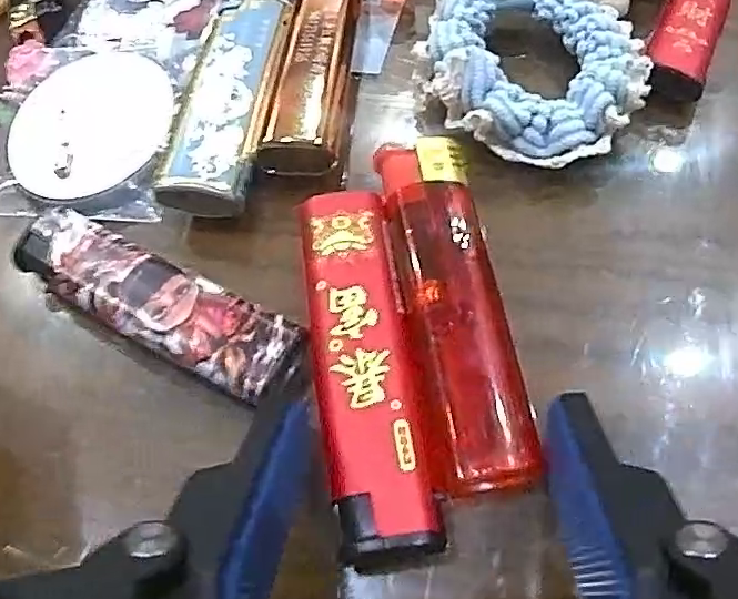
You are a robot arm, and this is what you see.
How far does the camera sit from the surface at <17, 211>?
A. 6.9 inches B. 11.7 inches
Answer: A.
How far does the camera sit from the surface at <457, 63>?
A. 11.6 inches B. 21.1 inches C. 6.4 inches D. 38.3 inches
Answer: C.
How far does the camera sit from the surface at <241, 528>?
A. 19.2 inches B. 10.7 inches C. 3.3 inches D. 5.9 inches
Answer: C.
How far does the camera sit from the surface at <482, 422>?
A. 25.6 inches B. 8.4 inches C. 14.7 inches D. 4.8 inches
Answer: D.
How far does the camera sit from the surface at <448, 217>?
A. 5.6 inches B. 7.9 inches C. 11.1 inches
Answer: A.
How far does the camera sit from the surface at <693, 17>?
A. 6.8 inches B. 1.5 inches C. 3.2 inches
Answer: A.
